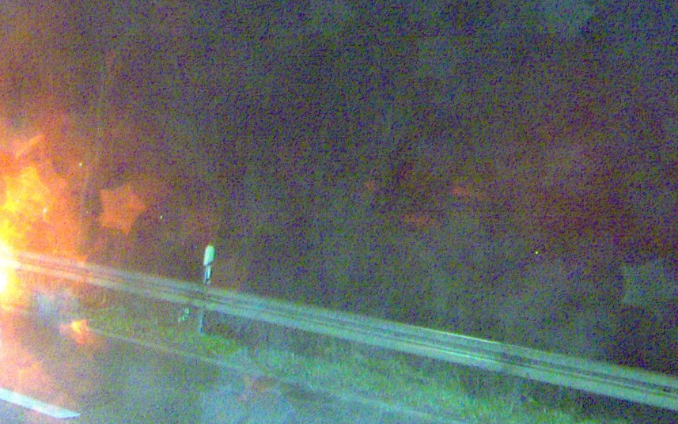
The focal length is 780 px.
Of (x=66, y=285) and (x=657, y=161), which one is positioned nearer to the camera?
(x=66, y=285)

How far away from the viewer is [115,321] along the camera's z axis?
10.1m

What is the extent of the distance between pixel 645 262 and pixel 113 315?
837 inches

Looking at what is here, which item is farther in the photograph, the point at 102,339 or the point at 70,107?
the point at 70,107

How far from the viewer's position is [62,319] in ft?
33.5

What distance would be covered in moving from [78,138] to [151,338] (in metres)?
7.23

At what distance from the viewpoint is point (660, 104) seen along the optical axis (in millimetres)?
27768

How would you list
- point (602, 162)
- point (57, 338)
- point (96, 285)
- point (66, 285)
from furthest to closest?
point (602, 162)
point (66, 285)
point (96, 285)
point (57, 338)

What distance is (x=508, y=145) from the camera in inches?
595

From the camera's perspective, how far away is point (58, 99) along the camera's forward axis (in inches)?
634

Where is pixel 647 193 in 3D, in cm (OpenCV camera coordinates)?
(902, -51, 2442)

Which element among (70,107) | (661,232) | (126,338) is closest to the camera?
(126,338)

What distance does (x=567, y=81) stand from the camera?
1276 cm

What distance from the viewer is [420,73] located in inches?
528

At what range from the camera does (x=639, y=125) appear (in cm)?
2758

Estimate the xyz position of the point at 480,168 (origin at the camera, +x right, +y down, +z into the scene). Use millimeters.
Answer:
(2220, -663, 12871)

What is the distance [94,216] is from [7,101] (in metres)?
3.20

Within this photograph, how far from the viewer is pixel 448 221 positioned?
13.8 meters

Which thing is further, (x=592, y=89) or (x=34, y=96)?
(x=34, y=96)

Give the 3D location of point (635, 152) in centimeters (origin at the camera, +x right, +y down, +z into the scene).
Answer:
(985, -192, 2770)

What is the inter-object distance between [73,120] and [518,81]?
11068 millimetres

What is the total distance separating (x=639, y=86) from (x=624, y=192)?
14.6 m

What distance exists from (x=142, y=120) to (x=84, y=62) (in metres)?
1.81
